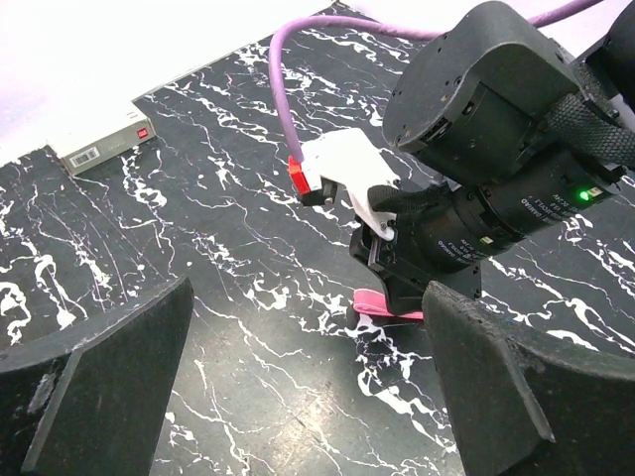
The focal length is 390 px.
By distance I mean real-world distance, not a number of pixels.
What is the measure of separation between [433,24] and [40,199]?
26.87 inches

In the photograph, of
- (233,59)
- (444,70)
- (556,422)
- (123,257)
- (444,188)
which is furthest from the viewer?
(233,59)

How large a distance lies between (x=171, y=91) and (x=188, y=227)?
26.7 centimetres

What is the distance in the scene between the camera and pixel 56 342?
0.271ft

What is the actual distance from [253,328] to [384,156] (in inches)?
10.90

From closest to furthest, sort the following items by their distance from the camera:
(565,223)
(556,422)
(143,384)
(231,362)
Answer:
(556,422) → (143,384) → (231,362) → (565,223)

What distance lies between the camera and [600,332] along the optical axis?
357 mm

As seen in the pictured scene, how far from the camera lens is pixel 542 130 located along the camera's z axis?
173 mm

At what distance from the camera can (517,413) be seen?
3.22 inches

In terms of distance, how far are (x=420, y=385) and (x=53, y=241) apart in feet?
1.302

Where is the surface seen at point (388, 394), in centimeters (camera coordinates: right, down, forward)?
(6.5, 12.8, 32.3)

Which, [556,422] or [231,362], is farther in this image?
[231,362]

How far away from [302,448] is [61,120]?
0.523m

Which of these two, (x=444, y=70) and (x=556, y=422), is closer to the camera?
(x=556, y=422)

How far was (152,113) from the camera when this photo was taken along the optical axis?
0.545m

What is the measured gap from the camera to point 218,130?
1.717 feet

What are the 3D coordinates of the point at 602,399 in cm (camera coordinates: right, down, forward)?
(4.6, 2.5, 6.1)

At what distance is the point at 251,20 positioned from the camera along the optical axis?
671mm

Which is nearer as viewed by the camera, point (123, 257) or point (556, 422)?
point (556, 422)

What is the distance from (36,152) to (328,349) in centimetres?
45.1

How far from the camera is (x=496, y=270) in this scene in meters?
0.397

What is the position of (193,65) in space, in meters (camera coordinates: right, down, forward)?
(-0.186, -0.279, 0.617)

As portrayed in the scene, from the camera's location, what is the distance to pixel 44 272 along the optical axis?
0.389 meters
